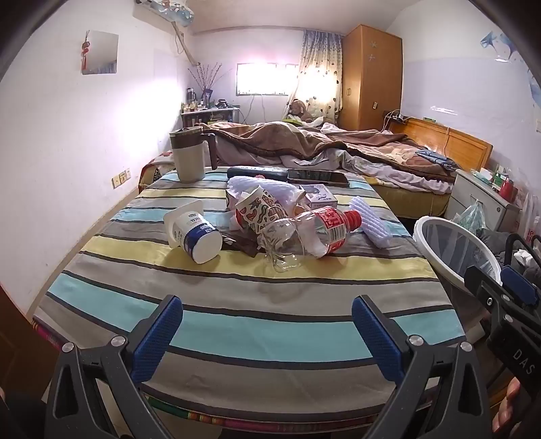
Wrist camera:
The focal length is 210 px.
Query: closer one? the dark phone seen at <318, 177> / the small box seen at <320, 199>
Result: the small box
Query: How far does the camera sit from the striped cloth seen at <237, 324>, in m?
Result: It's 0.186 m away.
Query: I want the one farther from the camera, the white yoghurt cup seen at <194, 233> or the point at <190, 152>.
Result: That would be the point at <190, 152>.
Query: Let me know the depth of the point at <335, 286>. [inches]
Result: Estimated at 9.0 in.
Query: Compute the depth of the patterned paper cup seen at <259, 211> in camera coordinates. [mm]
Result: 269 mm or so.
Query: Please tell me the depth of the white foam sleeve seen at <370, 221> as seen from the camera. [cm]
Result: I'd estimate 29.4 cm.
